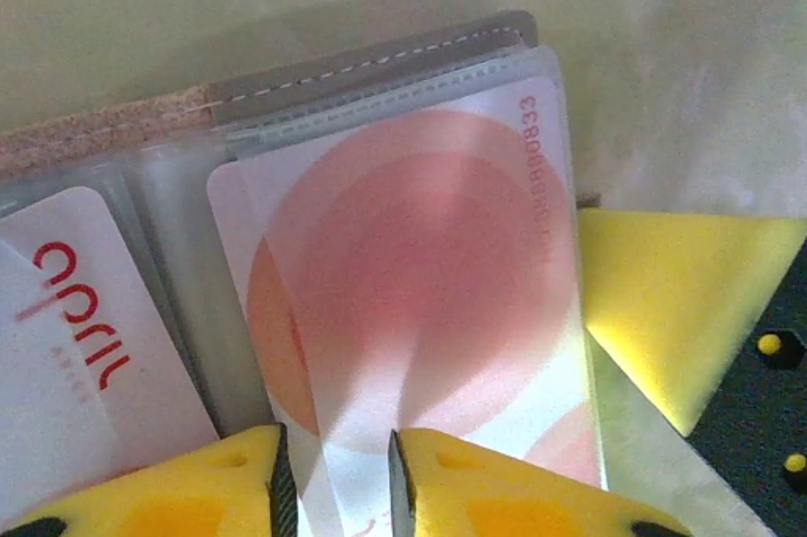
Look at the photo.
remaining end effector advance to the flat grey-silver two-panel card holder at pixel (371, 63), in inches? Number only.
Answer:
1.2
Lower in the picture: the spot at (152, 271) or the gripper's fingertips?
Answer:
The gripper's fingertips
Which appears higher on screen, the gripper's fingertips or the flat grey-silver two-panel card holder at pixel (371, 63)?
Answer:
The flat grey-silver two-panel card holder at pixel (371, 63)
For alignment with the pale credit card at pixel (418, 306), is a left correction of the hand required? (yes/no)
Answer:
No
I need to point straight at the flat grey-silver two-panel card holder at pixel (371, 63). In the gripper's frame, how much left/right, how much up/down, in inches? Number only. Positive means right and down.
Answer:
0.1, -1.8
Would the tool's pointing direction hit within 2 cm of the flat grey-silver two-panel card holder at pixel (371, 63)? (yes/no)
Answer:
No
